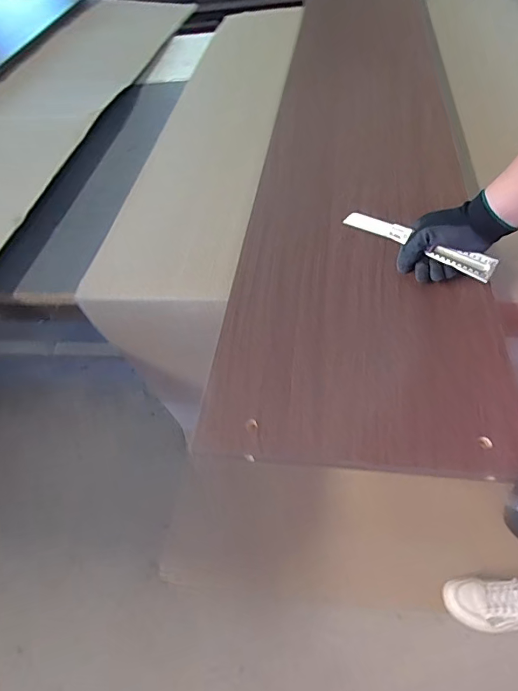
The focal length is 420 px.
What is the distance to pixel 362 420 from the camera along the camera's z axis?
1.485ft

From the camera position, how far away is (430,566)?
100.9 centimetres

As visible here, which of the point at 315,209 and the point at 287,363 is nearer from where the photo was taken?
the point at 287,363

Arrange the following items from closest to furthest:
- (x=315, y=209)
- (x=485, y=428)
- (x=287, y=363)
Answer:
(x=485, y=428)
(x=287, y=363)
(x=315, y=209)

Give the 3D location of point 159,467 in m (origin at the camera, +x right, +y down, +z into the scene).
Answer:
(-0.273, 0.335, 1.197)

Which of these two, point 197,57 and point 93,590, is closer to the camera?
point 93,590

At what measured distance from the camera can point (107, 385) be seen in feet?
4.67

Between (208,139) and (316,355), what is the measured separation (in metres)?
0.95

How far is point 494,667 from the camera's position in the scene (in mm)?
876

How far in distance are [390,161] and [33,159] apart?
902 mm

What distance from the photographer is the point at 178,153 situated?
115.4 centimetres

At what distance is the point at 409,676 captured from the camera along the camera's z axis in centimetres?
89.2

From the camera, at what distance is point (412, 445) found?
43.4 centimetres

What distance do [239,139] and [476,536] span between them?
1283 millimetres

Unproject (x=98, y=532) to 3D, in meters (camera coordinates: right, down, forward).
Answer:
(-0.398, 0.464, 1.091)

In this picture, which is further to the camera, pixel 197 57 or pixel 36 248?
pixel 197 57

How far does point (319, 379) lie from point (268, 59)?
1.18 meters

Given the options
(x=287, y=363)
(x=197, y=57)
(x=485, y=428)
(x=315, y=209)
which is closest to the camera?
(x=485, y=428)

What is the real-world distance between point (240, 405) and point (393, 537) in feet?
2.61

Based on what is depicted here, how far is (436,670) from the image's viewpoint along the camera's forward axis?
2.923 ft

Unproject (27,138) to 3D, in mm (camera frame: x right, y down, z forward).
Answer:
(-553, -498, 1016)

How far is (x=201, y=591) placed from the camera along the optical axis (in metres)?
1.04

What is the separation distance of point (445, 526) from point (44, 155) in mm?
1384
